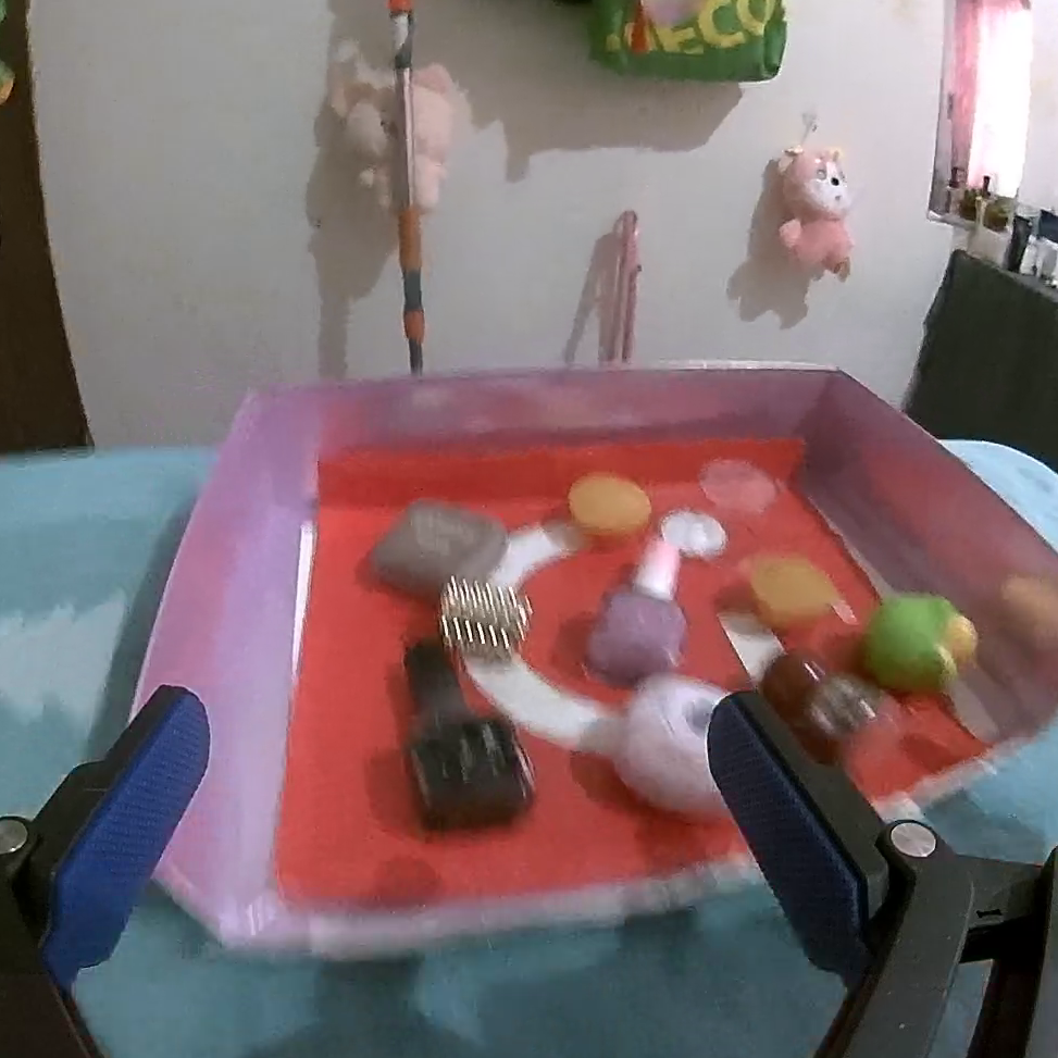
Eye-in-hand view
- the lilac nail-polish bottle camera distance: 23.1 centimetres
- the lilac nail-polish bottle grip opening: 3.2 centimetres
